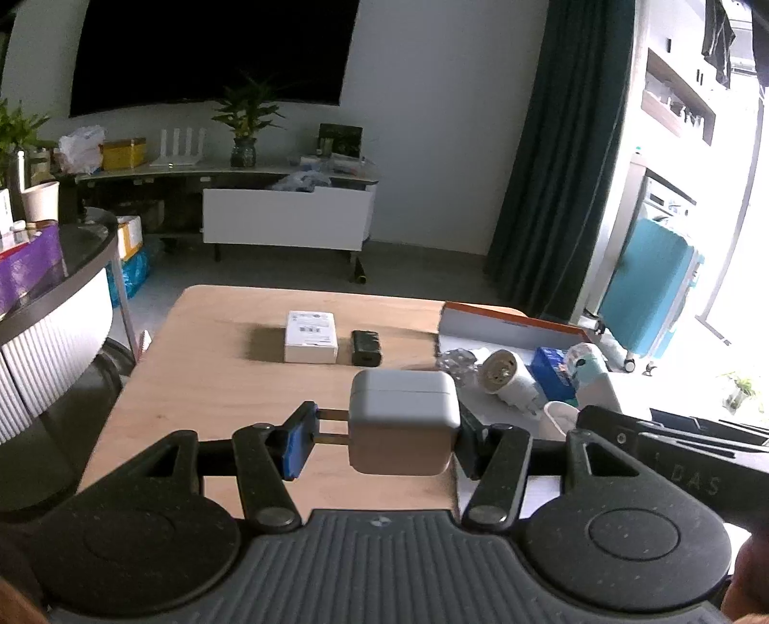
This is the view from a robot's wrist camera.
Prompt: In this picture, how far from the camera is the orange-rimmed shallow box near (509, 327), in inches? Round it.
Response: 19 in

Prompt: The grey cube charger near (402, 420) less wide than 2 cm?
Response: no

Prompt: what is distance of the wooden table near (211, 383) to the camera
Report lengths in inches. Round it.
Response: 13 in

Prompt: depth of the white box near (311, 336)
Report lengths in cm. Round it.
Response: 40 cm

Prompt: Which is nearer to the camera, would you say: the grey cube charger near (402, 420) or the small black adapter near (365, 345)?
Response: the grey cube charger

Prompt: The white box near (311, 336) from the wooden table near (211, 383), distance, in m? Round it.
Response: 0.12 m

